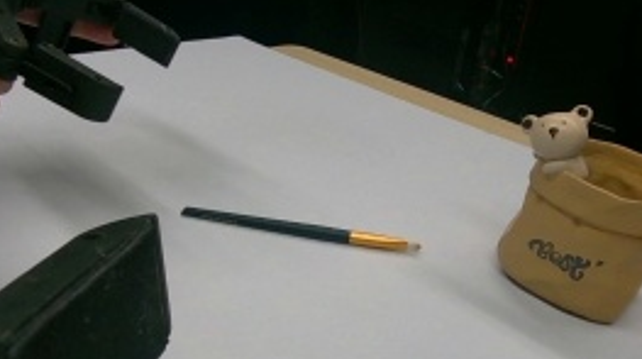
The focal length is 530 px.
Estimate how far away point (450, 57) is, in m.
1.700
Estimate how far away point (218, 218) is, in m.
0.332
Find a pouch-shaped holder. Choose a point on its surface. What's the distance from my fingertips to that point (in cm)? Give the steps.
Where the fingertips would meet: pixel (419, 230), depth: about 11.2 cm
Pouch-shaped holder: pixel (594, 228), depth: about 26.1 cm
Ahead = object depth - fingertip depth = 26.1 - 11.2 = 14.9 cm
Right of the fingertips: about 9.8 cm
Down from the fingertips: about 0.8 cm
Distance = sqrt(ahead^2 + right^2 + down^2) = sqrt(14.9^2 + 9.8^2 + 0.8^2) = 17.9 cm
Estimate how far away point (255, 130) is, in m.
0.458
